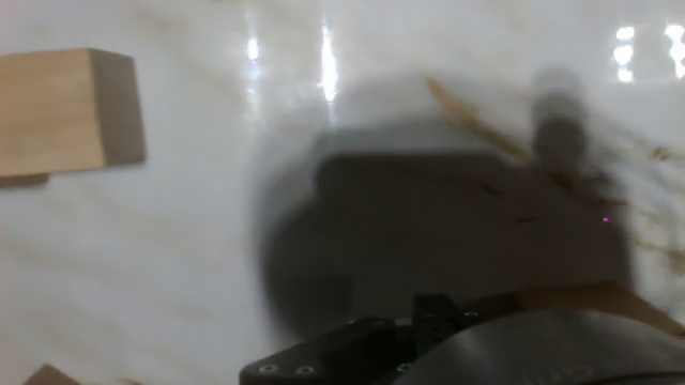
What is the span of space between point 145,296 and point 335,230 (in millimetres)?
107

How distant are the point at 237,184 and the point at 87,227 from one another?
0.080 metres

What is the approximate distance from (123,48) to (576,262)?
0.852ft

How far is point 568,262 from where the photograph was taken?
26.4 cm

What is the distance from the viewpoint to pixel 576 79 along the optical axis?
250 mm

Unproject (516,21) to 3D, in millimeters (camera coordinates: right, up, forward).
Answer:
(84, 87, 245)

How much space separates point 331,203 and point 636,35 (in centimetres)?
17.8

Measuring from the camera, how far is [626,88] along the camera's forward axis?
25.1 centimetres

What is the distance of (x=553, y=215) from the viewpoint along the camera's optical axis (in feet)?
0.851

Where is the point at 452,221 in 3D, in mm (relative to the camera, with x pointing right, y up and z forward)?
(55, -15, 258)

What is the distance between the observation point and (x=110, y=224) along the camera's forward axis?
0.252m

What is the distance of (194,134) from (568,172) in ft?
0.643

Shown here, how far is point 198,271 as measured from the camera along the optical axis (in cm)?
25.7

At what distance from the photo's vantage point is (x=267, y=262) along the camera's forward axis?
25.8cm

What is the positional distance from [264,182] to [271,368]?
0.502 feet

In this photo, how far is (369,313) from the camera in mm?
264

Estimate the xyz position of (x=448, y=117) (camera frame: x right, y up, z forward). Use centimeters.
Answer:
(5.2, 4.0, 25.0)

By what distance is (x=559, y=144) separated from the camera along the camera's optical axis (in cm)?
25.4
